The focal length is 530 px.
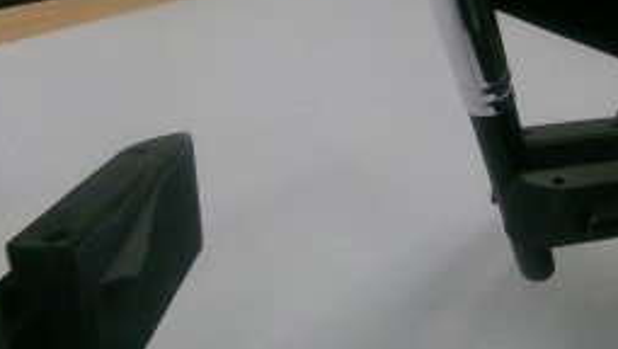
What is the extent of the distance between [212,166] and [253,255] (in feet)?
0.222

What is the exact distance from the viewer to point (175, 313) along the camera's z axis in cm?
22.1

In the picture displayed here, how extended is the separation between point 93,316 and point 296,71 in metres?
0.325

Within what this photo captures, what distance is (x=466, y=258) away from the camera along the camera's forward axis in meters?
0.258

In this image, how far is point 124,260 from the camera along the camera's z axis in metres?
0.078

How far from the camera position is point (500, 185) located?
0.140 meters

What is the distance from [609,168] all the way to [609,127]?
0.031 m

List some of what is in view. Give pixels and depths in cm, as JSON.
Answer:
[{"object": "brush", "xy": [478, 76], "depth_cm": 11.7}]

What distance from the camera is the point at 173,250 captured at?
0.299 ft

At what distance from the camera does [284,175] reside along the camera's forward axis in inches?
11.49

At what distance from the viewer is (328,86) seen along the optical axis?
371mm

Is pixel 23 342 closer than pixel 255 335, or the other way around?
pixel 23 342

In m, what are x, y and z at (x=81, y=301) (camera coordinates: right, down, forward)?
(-0.028, 0.016, 0.070)

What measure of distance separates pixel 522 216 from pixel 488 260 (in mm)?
128

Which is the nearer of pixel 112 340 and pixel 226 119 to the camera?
pixel 112 340

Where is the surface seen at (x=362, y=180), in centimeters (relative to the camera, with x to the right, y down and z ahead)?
(3.1, 0.3, 29.6)

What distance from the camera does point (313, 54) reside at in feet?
1.330

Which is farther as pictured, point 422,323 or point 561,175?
point 422,323
